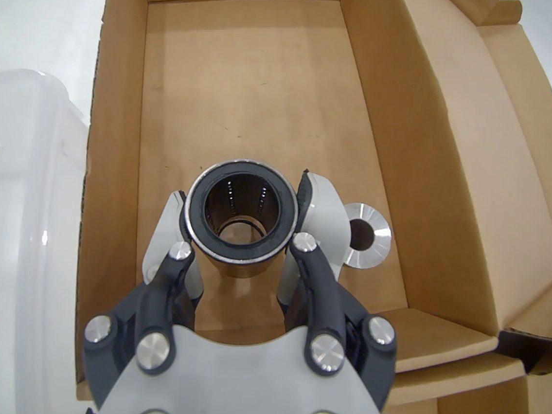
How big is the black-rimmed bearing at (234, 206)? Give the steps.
Actual size ≈ 5.2 cm
Opposite edges: (201, 173), (280, 252)
Size in pixels = √((280 − 201)² + (252 − 173)²) = 112 px
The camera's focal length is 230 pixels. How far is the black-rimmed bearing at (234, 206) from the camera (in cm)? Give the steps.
Depth = focal length × actual size ÷ size in pixels = 230 × 5.2 ÷ 112 = 10.7 cm
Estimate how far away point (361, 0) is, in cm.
20.7
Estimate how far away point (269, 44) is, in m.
0.223
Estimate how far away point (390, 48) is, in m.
0.178
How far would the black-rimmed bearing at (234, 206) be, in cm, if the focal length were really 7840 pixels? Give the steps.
Depth = focal length × actual size ÷ size in pixels = 7840 × 5.2 ÷ 112 = 364.0 cm
